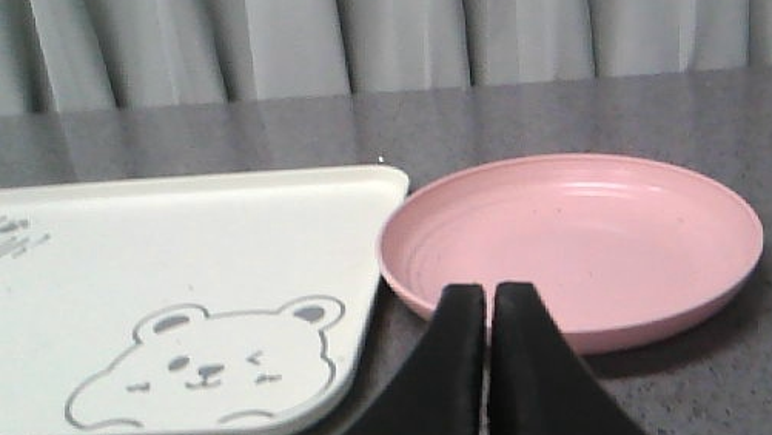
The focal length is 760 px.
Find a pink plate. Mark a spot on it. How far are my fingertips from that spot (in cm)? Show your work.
Where the fingertips would meet: pixel (490, 341), depth ≈ 12.0 cm
Pink plate: pixel (634, 249), depth ≈ 41.7 cm
Forward = object depth - fingertip depth = 41.7 - 12.0 = 29.7 cm
Right of the fingertips ≈ 7.8 cm
Down from the fingertips ≈ 2.4 cm
Distance = √(forward² + right² + down²) = √(29.7² + 7.8² + 2.4²) = 30.8 cm
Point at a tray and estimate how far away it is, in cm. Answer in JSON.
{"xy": [181, 312], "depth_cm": 39.5}
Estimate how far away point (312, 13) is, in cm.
77.0
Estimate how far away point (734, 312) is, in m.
0.363
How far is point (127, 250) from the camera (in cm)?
47.0
